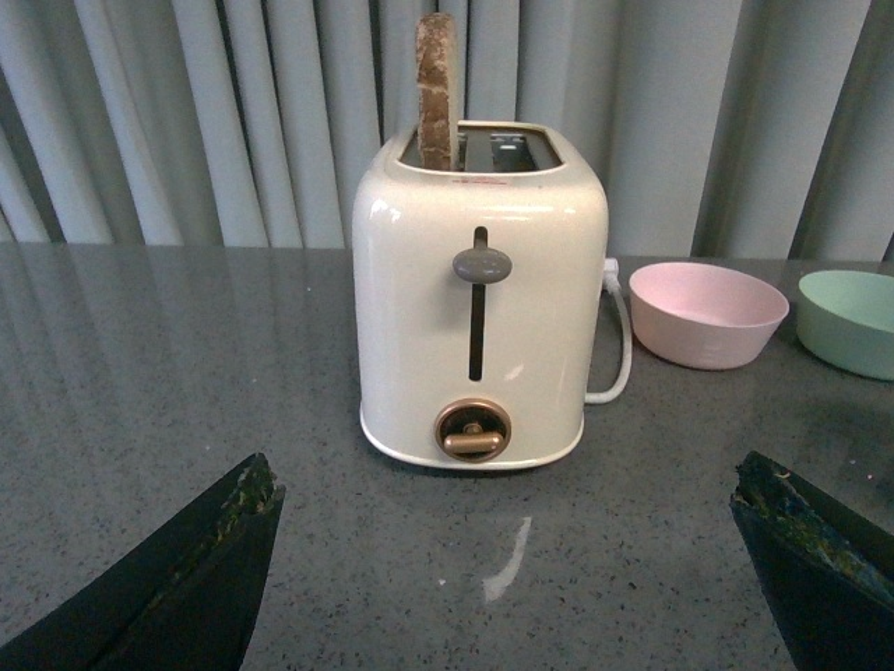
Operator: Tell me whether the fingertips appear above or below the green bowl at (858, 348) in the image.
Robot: below
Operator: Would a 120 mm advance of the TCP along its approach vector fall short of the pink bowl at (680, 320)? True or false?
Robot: true
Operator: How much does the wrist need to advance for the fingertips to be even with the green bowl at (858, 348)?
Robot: ~264 mm
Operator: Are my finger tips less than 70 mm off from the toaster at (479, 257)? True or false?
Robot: false
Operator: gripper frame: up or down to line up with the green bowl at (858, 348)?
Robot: down
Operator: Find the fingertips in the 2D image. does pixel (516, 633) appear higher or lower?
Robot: lower
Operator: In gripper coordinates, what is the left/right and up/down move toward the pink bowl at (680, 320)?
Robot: 156 mm right, 112 mm down
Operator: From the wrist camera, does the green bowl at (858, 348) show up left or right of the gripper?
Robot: right
